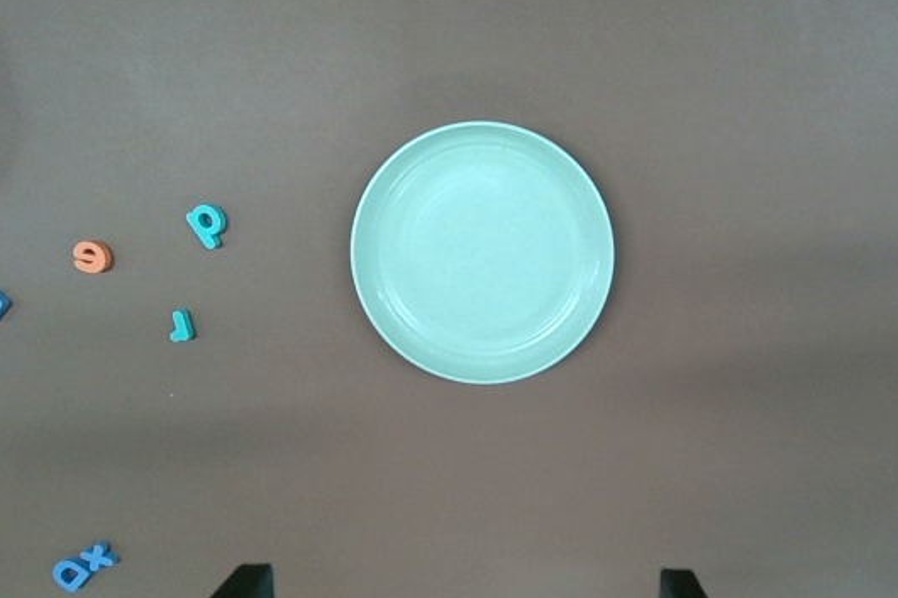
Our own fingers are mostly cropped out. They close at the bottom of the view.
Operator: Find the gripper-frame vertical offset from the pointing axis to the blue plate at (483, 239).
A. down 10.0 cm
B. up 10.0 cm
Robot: B
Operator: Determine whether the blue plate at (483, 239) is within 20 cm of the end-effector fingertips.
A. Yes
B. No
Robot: B
